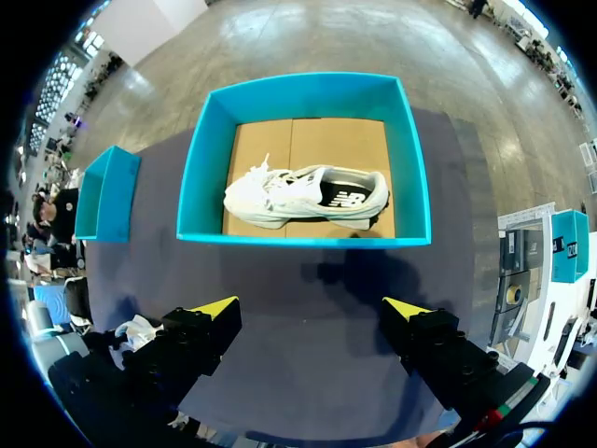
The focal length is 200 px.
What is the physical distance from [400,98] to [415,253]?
11.59 inches

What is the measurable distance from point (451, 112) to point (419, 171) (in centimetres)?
168.6

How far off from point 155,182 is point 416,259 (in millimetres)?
715

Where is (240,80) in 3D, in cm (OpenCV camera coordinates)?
(-68.7, -143.2, 139.7)

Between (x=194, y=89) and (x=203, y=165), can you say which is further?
(x=194, y=89)

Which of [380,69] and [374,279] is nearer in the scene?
[374,279]

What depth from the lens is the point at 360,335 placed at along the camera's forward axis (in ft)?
1.135

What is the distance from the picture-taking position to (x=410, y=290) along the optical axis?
13.60 inches

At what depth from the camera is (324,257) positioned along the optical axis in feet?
1.214

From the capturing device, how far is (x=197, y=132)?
0.276 metres

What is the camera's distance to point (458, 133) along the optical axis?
368 millimetres

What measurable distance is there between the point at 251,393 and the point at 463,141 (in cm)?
84.9

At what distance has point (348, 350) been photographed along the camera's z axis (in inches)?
13.56

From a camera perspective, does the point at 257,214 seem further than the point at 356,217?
Yes

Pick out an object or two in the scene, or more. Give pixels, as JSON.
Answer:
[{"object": "teal shoebox", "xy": [303, 239]}]

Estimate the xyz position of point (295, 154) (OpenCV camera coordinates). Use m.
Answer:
(-0.035, -0.159, 0.394)

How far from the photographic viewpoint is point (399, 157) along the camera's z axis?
0.311 metres

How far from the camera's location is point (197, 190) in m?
0.301
